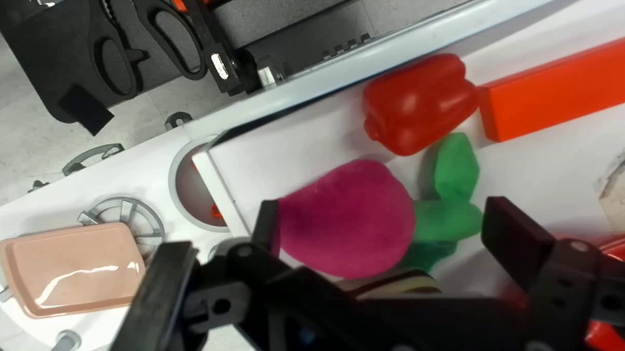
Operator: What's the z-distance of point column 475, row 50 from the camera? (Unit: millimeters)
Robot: about 186 mm
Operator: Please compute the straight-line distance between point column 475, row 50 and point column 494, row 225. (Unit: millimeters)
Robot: about 90 mm
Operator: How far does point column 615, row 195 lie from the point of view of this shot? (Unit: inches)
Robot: about 8.0 in
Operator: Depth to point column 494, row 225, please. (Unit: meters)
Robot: about 0.153 m
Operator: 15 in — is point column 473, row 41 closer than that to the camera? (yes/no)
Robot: yes
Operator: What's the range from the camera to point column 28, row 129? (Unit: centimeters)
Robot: about 104.0 cm
